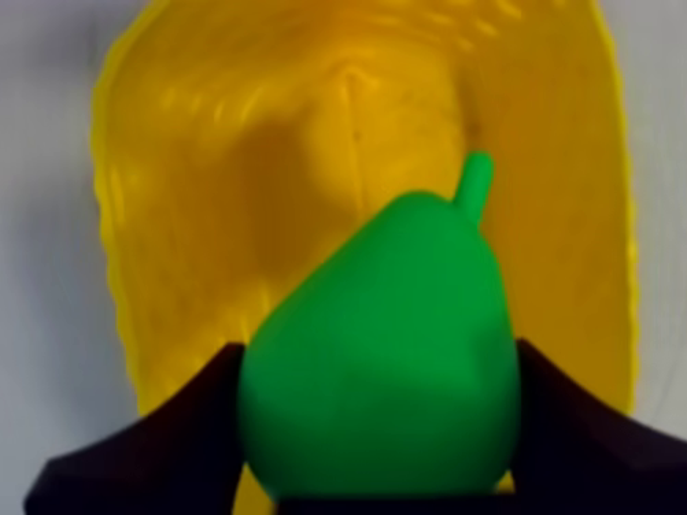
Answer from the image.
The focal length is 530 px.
depth at the yellow basket at (181, 165): 22.3cm
the spot at pixel (65, 359) distance from viewpoint: 30.4cm
estimated depth of the spot at pixel (7, 366): 30.8cm
the spot at pixel (295, 104) camera range: 26.9cm
depth reading for the spot at pixel (506, 70): 22.3cm
the spot at pixel (273, 302) distance from lens: 28.1cm
